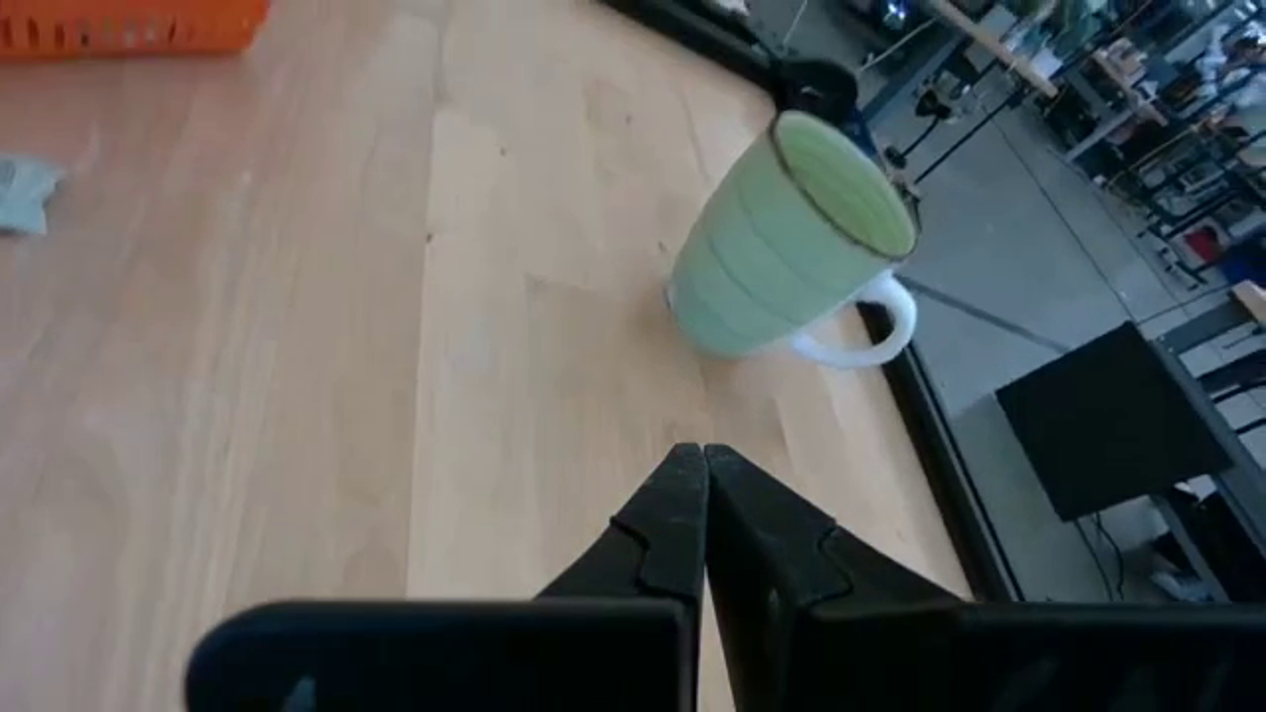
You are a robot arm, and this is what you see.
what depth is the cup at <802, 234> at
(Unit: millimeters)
264 millimeters
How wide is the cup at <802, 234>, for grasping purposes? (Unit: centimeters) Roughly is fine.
10 centimeters
